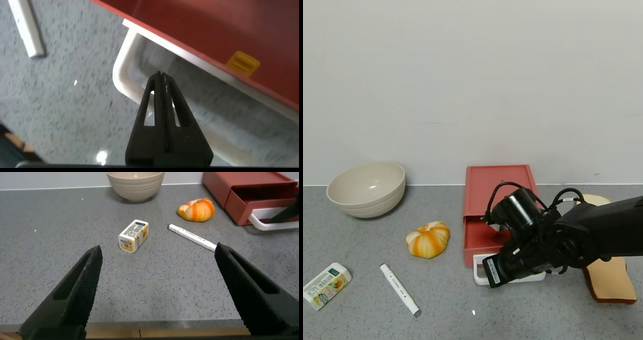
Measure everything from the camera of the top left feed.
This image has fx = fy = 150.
Estimate the true distance between the surface at (42, 116) and the yellow tag near (243, 61). Measure in mm. Leave out the unit.
259

Find the distance between the yellow tag near (243, 61) and the camera. Measure in mm. Leave out the unit.
144

From the surface at (21, 32), how far is the surface at (224, 16) in mm? Leave out the unit.
232

What's the distance from my viewpoint to the surface at (42, 116) in mm? Leave out the unit.
213

Distance to the surface at (122, 138) exceeds distance to the surface at (151, 154) by how much in mm? Leave out the unit.
85

